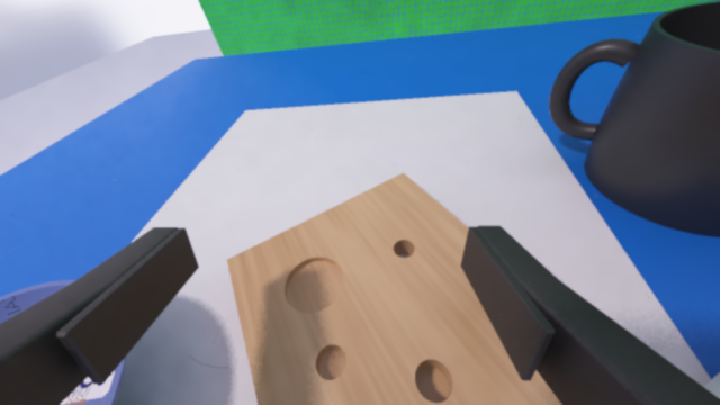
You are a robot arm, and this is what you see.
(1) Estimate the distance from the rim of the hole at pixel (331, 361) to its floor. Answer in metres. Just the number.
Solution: 0.005
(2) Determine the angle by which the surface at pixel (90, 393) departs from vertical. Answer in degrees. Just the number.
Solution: 90
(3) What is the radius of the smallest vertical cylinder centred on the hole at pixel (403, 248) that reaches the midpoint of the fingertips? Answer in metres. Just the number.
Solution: 0.033
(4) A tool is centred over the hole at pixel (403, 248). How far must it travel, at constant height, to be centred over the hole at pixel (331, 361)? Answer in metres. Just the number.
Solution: 0.055
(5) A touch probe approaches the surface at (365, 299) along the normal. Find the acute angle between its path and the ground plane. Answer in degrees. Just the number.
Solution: 90
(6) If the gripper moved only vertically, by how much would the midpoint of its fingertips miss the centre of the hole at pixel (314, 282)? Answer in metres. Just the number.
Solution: 0.015
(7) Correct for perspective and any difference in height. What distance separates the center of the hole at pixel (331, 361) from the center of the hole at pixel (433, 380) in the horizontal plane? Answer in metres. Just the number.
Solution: 0.035
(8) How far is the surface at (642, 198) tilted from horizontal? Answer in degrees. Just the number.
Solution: 82
